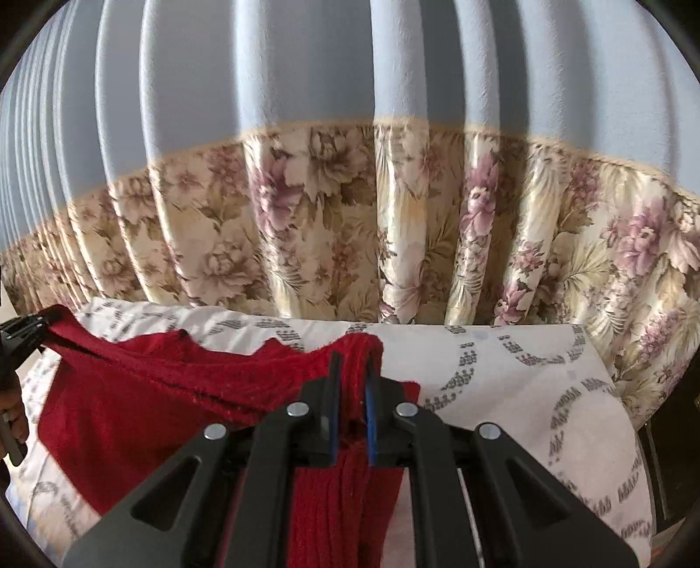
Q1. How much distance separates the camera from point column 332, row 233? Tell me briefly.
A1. 472 mm.

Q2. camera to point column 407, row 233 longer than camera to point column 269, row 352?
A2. Yes.

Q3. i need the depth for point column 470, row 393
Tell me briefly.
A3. Around 241 mm.

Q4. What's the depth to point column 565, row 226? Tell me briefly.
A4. 361 mm.

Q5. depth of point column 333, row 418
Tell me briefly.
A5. About 75 mm.

